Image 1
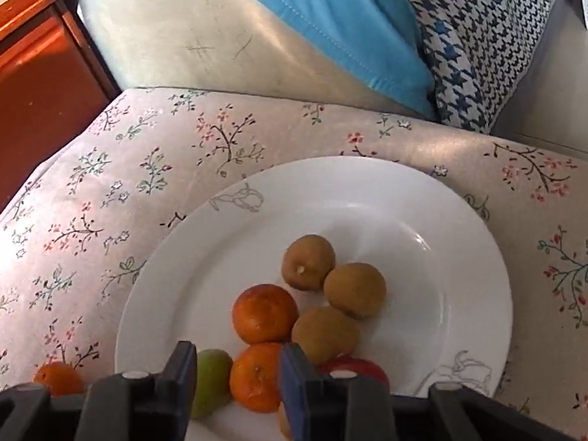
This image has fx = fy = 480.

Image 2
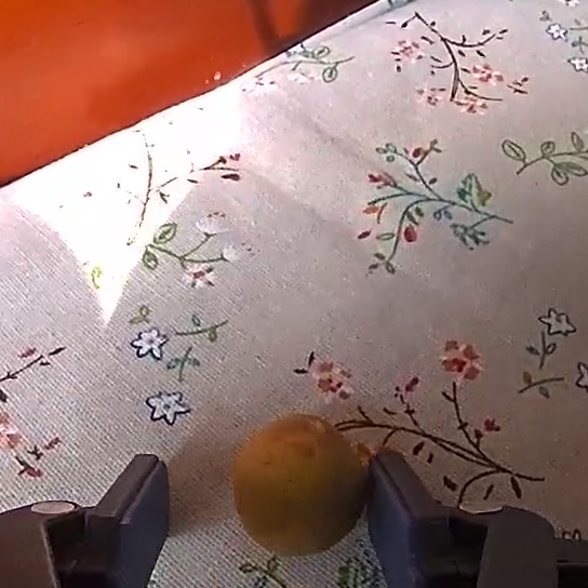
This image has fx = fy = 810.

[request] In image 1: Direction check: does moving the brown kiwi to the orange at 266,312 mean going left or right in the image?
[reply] left
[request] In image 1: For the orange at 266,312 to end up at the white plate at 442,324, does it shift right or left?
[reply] right
